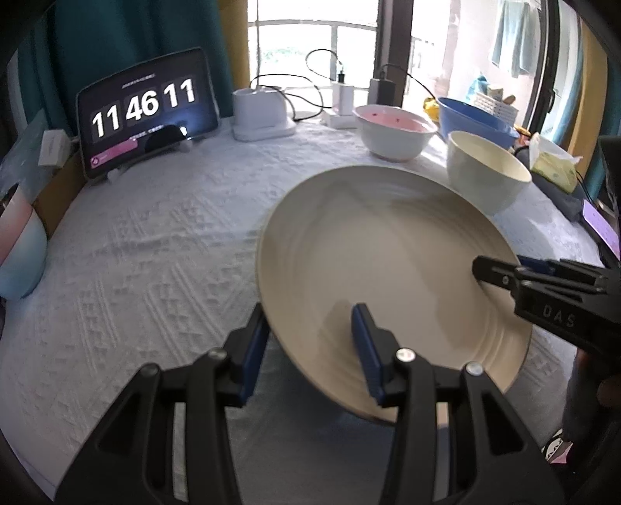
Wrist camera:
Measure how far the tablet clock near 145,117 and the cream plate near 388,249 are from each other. 39.5cm
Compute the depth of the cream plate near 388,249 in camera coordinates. 16.9cm
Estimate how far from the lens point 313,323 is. 12.7cm
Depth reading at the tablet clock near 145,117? 26.8cm
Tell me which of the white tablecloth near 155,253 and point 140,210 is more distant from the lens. Point 140,210
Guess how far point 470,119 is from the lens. 24.5cm
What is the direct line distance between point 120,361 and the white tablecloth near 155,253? 10.0cm
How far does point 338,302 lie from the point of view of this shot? 13.9cm
